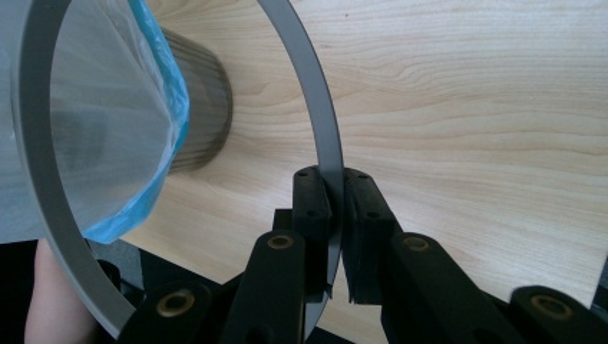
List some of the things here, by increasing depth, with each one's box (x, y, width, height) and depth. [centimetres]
- plastic trash bag: [0, 0, 189, 242], 23.4 cm
- trash bin: [163, 29, 69, 144], 34.6 cm

